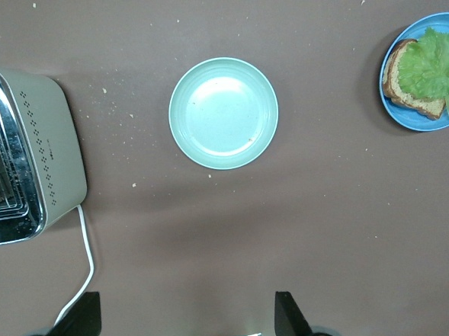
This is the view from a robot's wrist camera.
Operator: If you stood opposite the camera facing the lens, which side is the toaster on, left or right?
Robot: right
Operator: Reading the camera's view from left to right, is the gripper reached before the toaster?
Robot: no
